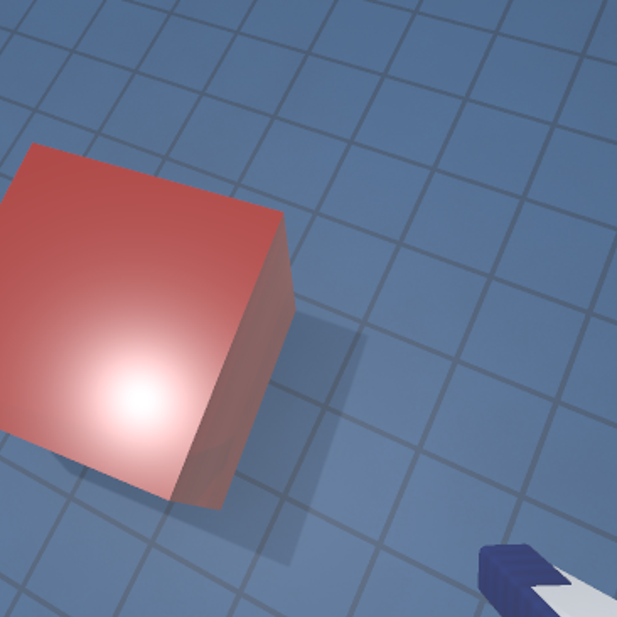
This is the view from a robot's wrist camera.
Q1. How far am I from the cube seen at <118, 324>, measured at the fingertips, in cm? Roughly is fine. Spell it out.
A1. four centimetres

Q2. Would a move to the left bring the gripper in line with the point at <420, 501>? (yes/no)
A2. no

Q3. Advance the TCP 10 centimetres along its approach direction: would it remain short of the point at <420, 501>? (yes/no)
A3. no

